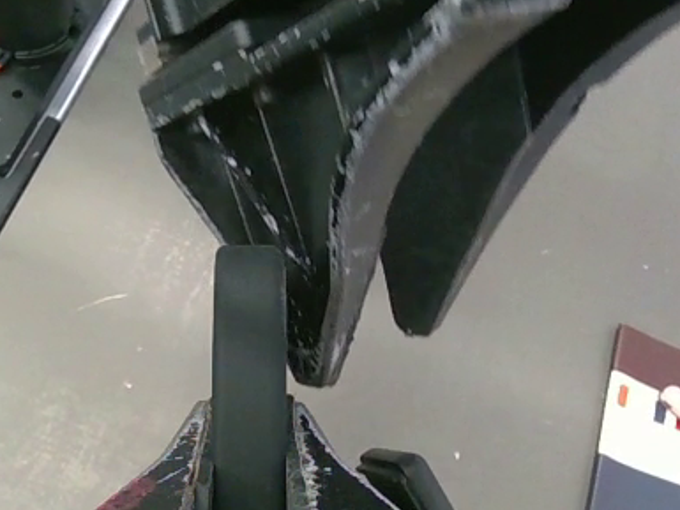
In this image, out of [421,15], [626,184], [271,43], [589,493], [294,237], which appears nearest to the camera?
[421,15]

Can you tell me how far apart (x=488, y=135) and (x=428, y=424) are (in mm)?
250

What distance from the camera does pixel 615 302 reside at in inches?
17.50

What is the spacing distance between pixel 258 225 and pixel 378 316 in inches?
9.58

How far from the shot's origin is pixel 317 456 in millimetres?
111

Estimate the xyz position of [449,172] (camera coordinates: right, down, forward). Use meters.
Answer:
(0.027, -0.020, 0.180)

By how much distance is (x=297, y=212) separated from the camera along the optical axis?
158mm

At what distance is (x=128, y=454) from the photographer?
34.3cm

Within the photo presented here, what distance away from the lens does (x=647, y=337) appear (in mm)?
437

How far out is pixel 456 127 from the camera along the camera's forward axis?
173 mm

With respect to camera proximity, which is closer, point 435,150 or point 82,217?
point 435,150

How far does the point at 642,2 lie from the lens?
140 mm

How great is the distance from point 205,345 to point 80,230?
0.099 metres

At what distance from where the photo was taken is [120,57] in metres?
0.439

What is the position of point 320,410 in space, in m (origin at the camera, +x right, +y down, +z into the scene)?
(-0.011, 0.086, 0.376)

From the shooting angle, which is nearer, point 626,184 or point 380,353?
point 380,353

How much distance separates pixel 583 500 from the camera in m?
0.388

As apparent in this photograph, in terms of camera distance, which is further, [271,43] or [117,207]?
[117,207]

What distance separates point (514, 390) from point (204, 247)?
0.650 ft

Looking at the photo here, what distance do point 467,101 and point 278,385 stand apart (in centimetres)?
9.1

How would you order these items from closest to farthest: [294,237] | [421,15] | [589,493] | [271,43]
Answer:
[421,15], [271,43], [294,237], [589,493]

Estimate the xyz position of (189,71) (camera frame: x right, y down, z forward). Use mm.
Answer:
(-32, -38, 147)
